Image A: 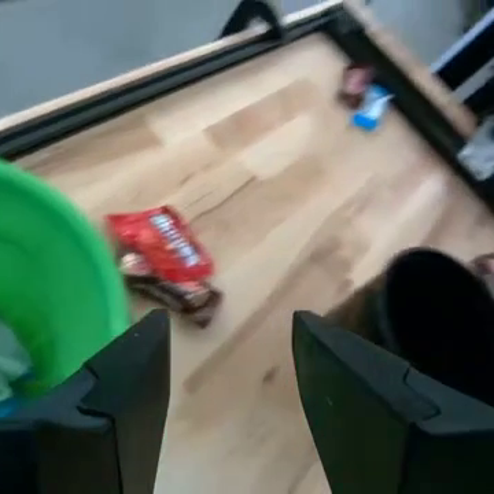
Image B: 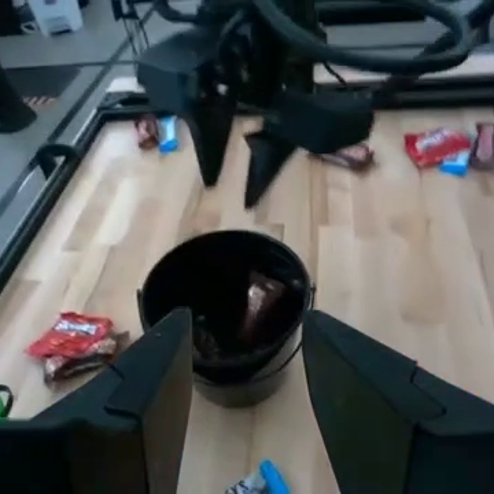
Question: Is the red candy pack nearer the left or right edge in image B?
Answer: right

